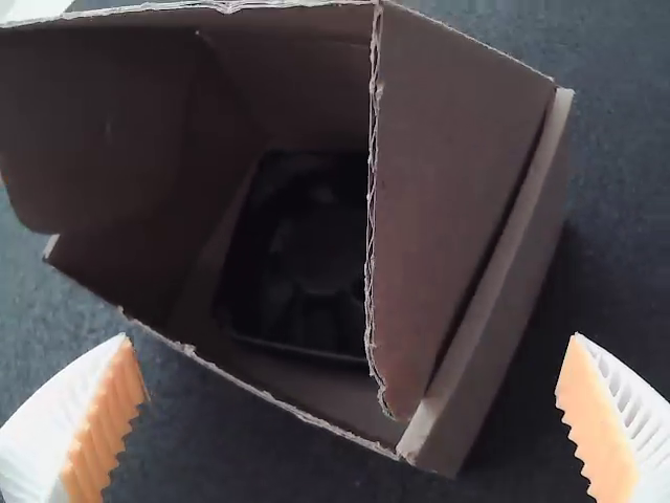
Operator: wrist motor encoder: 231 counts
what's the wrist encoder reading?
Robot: The wrist motor encoder reads 231 counts.
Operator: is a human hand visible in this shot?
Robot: No, there's no human hand in view.
Operator: Okay, the point at column 305, row 263 versus pixel column 37, row 206: which one's closer to the camera?
Robot: pixel column 37, row 206
Operator: In this image, is pixel column 211, row 330 over 20 inches away from the camera? True or false?
Robot: false
Operator: Pixel column 69, row 95 from the point at column 305, row 263, distance?
Robot: 5.2 inches
Operator: Tell me how far into the scene pixel column 245, row 472 sits, measured from the camera.
Robot: 9.5 inches
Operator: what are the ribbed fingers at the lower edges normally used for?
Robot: Gripping and picking up objects
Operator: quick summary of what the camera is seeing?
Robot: An open cardboard box on a dark surface with a black squarish object inside, and white and orange gripper fingers at the lower left and right.
